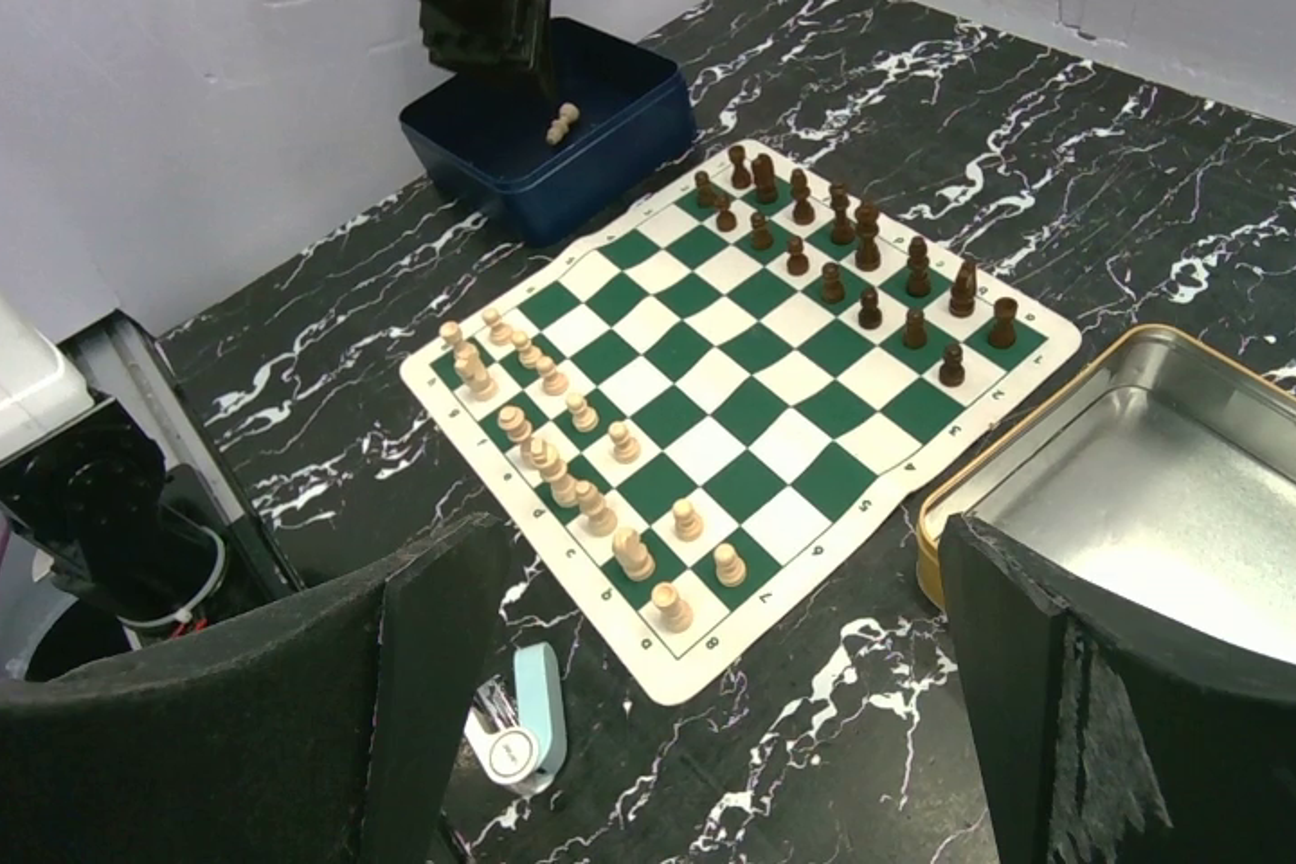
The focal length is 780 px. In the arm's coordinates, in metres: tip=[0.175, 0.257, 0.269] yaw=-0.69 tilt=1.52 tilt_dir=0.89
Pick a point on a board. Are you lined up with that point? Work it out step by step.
Board: at (798, 422)
Spot straight below the gripper: (837, 816)
Gap right in the picture ≈ -0.007 m
Gap up in the picture ≈ 0.219 m
Picture right, in the arm's axes = (cos(yaw), sin(yaw)) = (cos(-0.69), sin(-0.69)) = (0.771, -0.637)
Picture up, in the arm's axes = (-sin(yaw), cos(yaw)) = (0.637, 0.771)
Move = gap right × picture right + gap up × picture up = -0.007 × (0.771, -0.637) + 0.219 × (0.637, 0.771) = (0.134, 0.173) m
New position = tip + move = (0.175, 0.257) + (0.134, 0.173) = (0.309, 0.430) m
Length of the move = √(0.134² + 0.173²) = 0.219 m
Lined up (within 0.02 m)? 0.219 ≥ 0.02, so no
